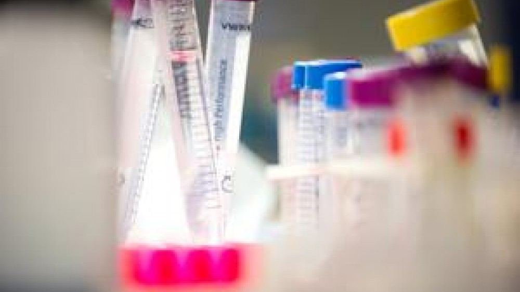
1. please estimate depth for the magenta cap at column 372, row 88
562 millimeters
2. please estimate depth for the clear plastic test tube at column 369, row 145
571 millimeters
3. please estimate depth for the yellow screw cap at column 499, row 69
613 millimeters
4. please estimate depth for the test tube at column 441, row 164
554 millimeters
5. please estimate depth for point column 367, row 12
864 millimeters
6. please estimate depth for point column 306, row 157
672 millimeters
7. Of point column 31, row 39 and point column 149, row 10, which sits deeper in the scene?
Point column 149, row 10
